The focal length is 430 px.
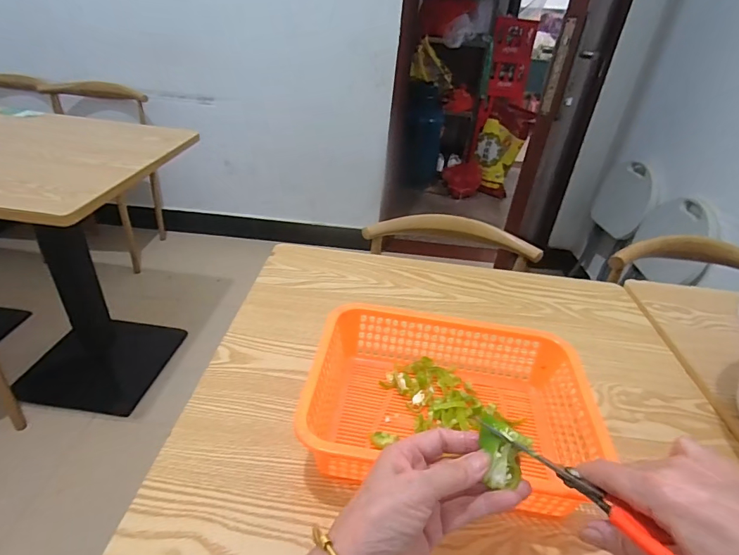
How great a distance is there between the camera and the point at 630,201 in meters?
1.65

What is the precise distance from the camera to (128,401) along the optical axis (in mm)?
1360

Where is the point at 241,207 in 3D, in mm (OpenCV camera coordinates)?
(-654, -359, 2188)

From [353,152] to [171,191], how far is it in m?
0.89

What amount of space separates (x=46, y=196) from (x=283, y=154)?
1387 mm

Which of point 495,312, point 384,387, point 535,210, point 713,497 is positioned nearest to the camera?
point 713,497

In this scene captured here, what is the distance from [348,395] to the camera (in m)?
0.47

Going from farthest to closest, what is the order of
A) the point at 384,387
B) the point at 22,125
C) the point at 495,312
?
1. the point at 22,125
2. the point at 495,312
3. the point at 384,387

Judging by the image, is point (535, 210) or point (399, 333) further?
point (535, 210)

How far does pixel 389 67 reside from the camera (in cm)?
174.4

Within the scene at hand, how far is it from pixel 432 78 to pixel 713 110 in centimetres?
169.4

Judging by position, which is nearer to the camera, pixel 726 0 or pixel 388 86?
pixel 726 0

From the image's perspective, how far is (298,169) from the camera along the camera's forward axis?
2115 mm

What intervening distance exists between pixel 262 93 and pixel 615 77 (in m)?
1.52

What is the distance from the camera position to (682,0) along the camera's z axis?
1.47 m

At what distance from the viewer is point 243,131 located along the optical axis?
208.2 centimetres

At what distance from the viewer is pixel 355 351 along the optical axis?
0.51m

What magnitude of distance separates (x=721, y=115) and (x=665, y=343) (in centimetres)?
107.7

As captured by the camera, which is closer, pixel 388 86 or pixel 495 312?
pixel 495 312

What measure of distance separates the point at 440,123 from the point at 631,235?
1404 mm

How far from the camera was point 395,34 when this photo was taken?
1.67 meters

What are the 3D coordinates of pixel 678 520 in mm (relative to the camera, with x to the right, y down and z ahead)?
(165, 130, 229)

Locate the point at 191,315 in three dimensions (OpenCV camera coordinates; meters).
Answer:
(-0.853, 0.180, 2.042)
